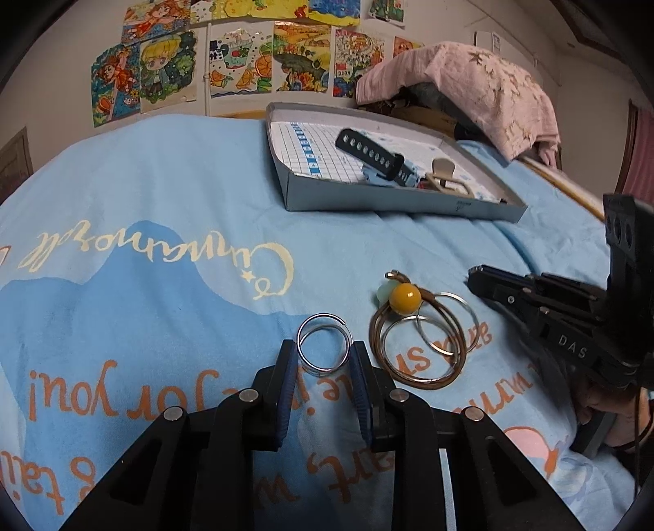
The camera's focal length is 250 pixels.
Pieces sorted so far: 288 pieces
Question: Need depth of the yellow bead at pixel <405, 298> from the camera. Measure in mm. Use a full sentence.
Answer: The camera is separated from the yellow bead at pixel <405, 298> by 129 mm.

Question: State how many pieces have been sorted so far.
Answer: 288 pieces

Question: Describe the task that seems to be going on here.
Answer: Grippers seem to be picking up or sorting rings and bracelets, perhaps to put them in the tray.

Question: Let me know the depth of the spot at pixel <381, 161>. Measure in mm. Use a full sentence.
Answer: The spot at pixel <381, 161> lies at roughly 169 mm from the camera.

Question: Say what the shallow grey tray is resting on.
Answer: The shallow grey tray is resting on a light blue printed cloth.

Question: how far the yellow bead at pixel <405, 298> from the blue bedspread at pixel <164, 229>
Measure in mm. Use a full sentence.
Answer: From the yellow bead at pixel <405, 298> to the blue bedspread at pixel <164, 229> it is 150 mm.

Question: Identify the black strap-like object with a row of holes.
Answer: It looks like a black watch strap.

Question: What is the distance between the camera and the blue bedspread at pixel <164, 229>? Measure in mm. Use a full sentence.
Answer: The depth of the blue bedspread at pixel <164, 229> is 134 mm.

